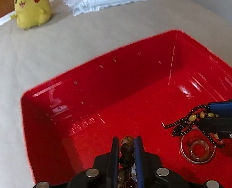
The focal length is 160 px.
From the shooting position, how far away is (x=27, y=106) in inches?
7.05

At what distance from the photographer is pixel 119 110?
228 millimetres

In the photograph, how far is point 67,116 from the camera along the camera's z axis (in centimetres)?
22.9

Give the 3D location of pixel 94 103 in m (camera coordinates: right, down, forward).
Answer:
(-0.032, 0.014, 0.237)

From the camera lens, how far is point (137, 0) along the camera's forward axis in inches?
19.89

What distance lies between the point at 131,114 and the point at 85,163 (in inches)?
3.54

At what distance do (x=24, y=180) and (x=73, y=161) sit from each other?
0.080 metres

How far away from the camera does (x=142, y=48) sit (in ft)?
0.743

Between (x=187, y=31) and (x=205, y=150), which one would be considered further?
(x=187, y=31)

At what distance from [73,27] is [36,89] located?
286mm

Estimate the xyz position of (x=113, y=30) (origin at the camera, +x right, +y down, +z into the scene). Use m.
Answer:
(-0.008, -0.155, 0.374)

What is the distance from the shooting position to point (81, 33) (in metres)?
0.383

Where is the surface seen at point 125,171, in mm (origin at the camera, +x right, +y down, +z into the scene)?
(7, 57, 111)

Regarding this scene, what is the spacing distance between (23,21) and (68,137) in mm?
441

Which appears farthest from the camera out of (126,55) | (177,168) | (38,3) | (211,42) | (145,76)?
(38,3)

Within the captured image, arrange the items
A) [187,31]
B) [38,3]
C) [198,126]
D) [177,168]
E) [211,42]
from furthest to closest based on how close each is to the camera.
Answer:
[38,3], [187,31], [211,42], [177,168], [198,126]

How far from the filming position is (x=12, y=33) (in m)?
0.484

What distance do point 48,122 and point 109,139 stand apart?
0.287 ft

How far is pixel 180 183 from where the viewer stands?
0.202 ft

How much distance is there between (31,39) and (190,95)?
43.7 cm

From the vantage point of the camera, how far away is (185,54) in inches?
9.24

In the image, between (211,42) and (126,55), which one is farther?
(211,42)

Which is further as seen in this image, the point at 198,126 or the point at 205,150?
the point at 205,150
